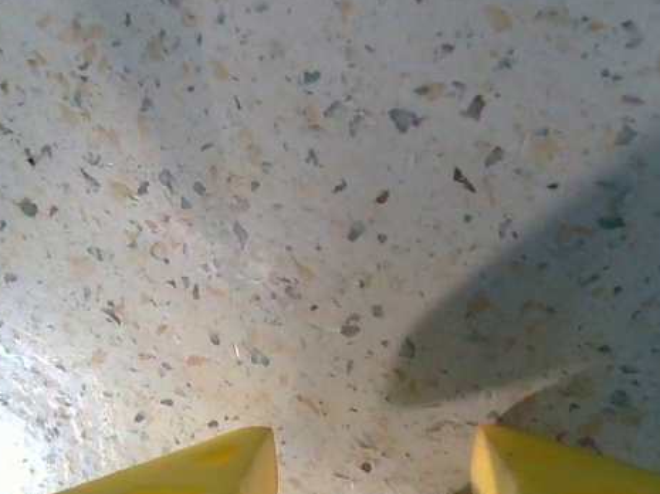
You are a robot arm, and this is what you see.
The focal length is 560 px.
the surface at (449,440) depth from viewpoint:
92 millimeters.
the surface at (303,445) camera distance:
102 millimeters.
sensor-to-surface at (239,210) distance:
91 millimeters.
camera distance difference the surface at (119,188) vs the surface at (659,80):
30 millimeters.
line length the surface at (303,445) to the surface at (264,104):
60 millimeters.
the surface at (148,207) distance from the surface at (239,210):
17 millimeters.
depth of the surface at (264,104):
84 millimeters.
